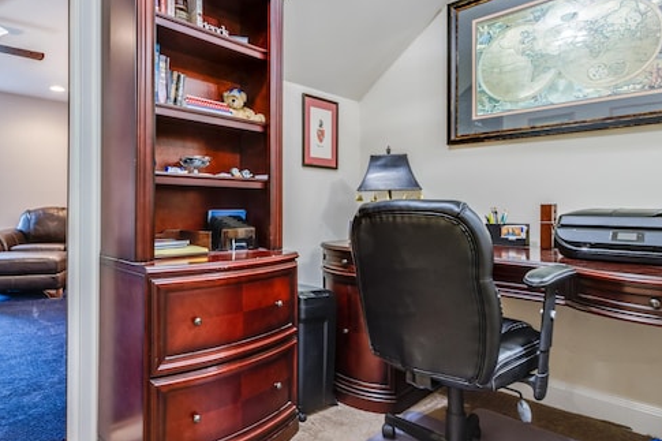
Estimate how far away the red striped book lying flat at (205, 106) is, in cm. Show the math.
Opposite edges: (183, 100), (232, 110)
Actual span ≈ 22.1 cm
Apparent span = sqrt((232 - 183)^2 + (110 - 100)^2) = 50 px
Focal length ≈ 400 px
Depth = focal length * actual span / apparent span = 400 * 22.1 / 50 = 176.8 cm
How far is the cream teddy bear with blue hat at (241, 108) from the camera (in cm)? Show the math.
Opposite edges: (232, 88), (261, 122)
Actual span ≈ 21.7 cm
Apparent span = sqrt((261 - 232)^2 + (122 - 88)^2) = 45 px
Depth = focal length * actual span / apparent span = 400 * 21.7 / 45 = 192.9 cm
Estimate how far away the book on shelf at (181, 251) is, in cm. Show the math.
Opposite edges: (154, 253), (208, 249)
Actual span ≈ 21.5 cm
Apparent span = sqrt((208 - 154)^2 + (253 - 249)^2) = 54 px
Depth = focal length * actual span / apparent span = 400 * 21.5 / 54 = 159.3 cm
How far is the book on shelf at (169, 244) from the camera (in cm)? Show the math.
Opposite edges: (154, 243), (189, 243)
Actual span ≈ 14.7 cm
Apparent span = 189 - 154 = 35 px
Depth = focal length * actual span / apparent span = 400 * 14.7 / 35 = 168.0 cm
